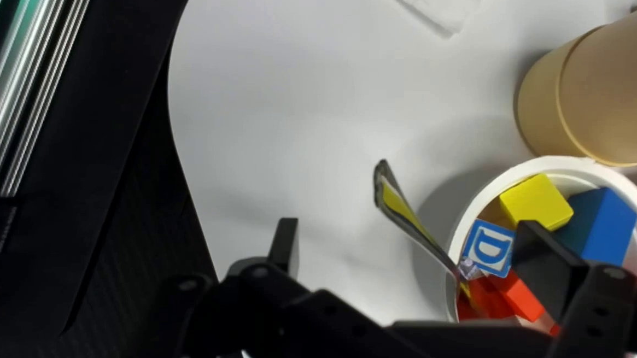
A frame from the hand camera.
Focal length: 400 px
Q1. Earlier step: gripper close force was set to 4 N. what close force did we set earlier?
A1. The close force was set to 4 N.

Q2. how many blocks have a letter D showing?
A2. One block shows a letter D.

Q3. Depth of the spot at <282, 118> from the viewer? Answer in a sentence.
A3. The spot at <282, 118> sits about 28.2 centimeters away.

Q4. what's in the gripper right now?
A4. Nothing, it looks open

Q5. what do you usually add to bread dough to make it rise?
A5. Yeast

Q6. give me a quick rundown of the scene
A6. A white tabletop with a rounded edge holds a white bowl of colored blocks, with a shiny spoon-like utensil sticking out of it. A tan cup-like container sits beside the bowl, and a piece of something white lies near the top edge. Black gripper fingers reach in from the bottom.

